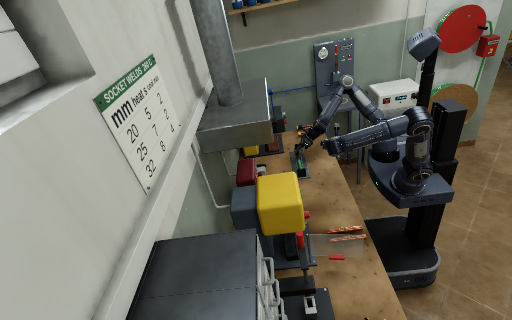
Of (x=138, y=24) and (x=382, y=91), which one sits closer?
(x=138, y=24)

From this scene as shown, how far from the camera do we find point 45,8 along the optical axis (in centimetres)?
44.7

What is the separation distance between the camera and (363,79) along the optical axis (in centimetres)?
251.2

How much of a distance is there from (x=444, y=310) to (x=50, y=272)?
84.81 inches

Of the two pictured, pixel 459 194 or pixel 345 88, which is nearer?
pixel 345 88

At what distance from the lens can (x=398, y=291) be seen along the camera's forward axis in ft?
6.052

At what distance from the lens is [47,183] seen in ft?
1.214

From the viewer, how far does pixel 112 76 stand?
0.560 metres

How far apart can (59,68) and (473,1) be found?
9.491 ft

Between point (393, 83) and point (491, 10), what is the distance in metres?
0.889

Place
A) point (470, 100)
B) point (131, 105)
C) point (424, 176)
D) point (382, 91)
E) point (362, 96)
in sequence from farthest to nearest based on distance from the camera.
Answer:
1. point (470, 100)
2. point (382, 91)
3. point (362, 96)
4. point (424, 176)
5. point (131, 105)

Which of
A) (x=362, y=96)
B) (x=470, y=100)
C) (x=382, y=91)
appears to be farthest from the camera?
(x=470, y=100)

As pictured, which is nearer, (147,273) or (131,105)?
(147,273)

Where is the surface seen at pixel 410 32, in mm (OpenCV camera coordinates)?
(1320, -1089, 2283)

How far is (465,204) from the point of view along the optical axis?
91.41 inches

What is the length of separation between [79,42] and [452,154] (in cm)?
161.8

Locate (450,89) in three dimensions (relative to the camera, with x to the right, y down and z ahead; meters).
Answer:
(1.769, -0.641, 2.430)

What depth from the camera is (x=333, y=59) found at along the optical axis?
7.710ft

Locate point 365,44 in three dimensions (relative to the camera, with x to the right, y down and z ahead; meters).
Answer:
(0.958, -1.010, 2.336)

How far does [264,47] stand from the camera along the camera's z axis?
92.45 inches

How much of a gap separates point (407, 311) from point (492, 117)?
2.882m

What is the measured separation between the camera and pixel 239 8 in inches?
79.29

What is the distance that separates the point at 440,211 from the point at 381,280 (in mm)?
855
